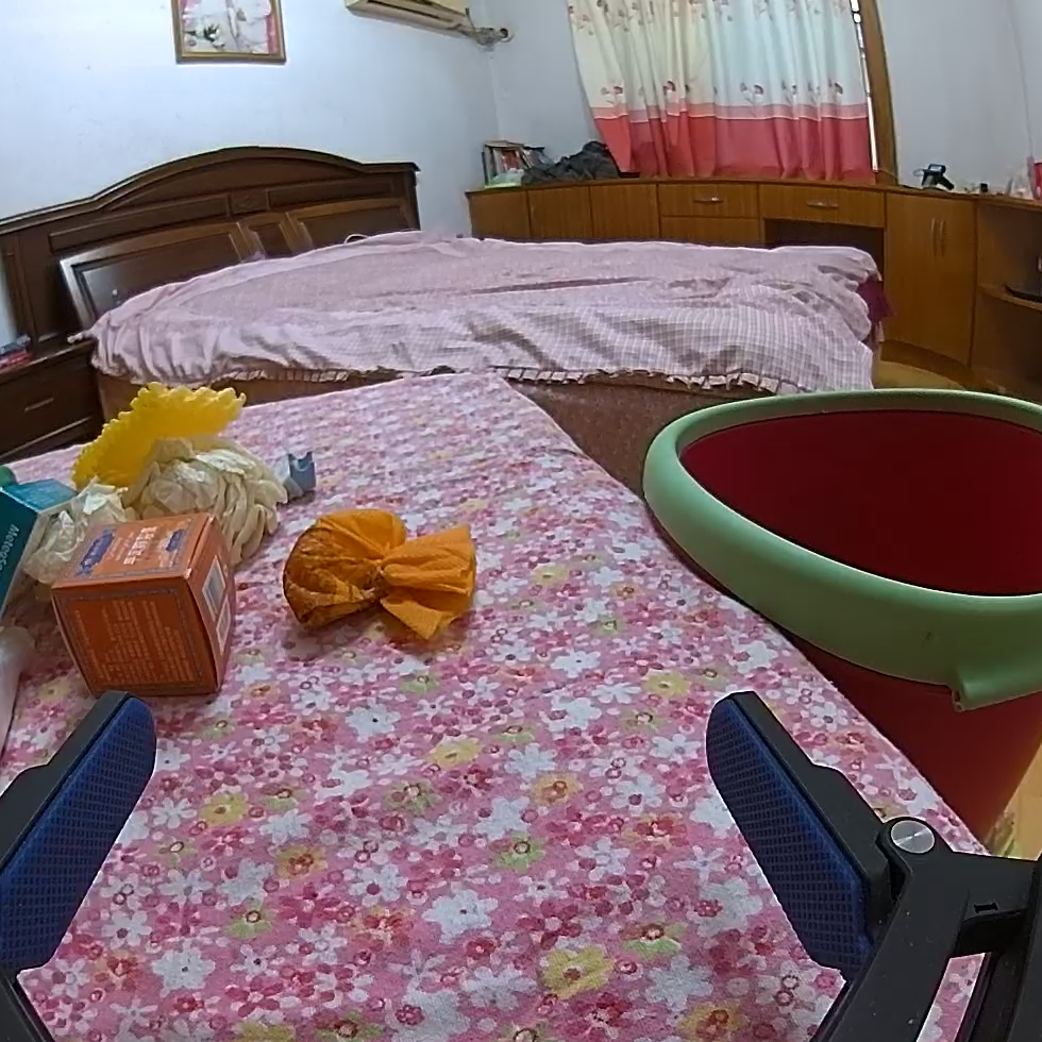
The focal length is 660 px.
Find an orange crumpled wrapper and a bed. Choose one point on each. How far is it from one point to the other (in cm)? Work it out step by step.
Orange crumpled wrapper: at (377, 570), depth ≈ 22.5 cm
Bed: at (482, 312), depth ≈ 106.9 cm
Offset in the image plane ≈ 36.1 cm
Depth offset = 106.9 - 22.5 = 84.4 cm
Distance = √(offset in the image plane² + depth offset²) = √(36.1² + 84.4²) = 91.8 cm
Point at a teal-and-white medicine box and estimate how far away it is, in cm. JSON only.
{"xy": [0, 556], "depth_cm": 19.5}
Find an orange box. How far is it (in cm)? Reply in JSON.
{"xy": [149, 603], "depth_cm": 18.0}
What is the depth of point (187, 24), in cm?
199.0
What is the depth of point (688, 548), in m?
0.223
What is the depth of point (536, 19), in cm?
307.0
